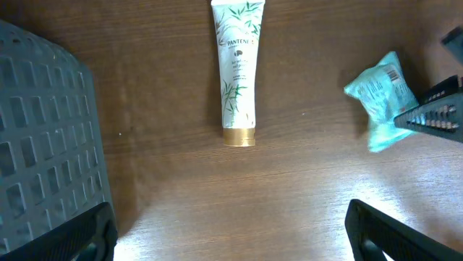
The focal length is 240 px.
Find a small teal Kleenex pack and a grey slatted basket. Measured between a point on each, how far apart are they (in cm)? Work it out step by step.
Small teal Kleenex pack: at (380, 89), depth ≈ 33.7 cm
Grey slatted basket: at (53, 176), depth ≈ 24.3 cm
Offset in the image plane ≈ 41.4 cm
Depth offset = 33.7 - 24.3 = 9.4 cm
Distance = √(offset in the image plane² + depth offset²) = √(41.4² + 9.4²) = 42.5 cm
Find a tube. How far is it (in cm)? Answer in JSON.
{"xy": [236, 13], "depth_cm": 33.2}
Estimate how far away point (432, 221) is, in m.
0.407
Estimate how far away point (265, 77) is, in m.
0.368
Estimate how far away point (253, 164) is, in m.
0.389
